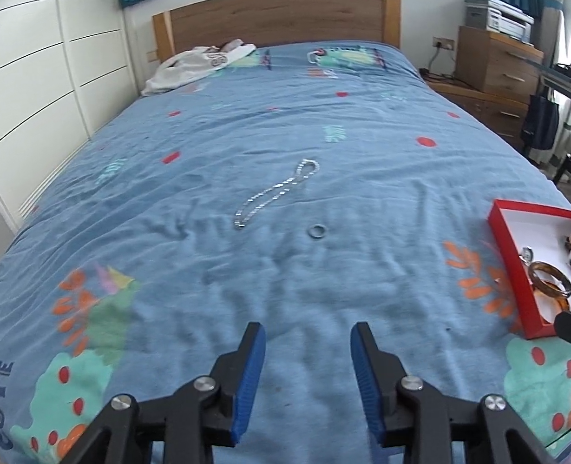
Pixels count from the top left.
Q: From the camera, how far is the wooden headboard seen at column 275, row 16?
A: 1.4m.
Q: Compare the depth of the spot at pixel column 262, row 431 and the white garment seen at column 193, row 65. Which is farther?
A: The white garment seen at column 193, row 65.
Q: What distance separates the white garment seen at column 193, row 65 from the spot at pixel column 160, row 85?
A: 0.2m.
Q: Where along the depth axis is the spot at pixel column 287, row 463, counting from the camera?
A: 0.2m.
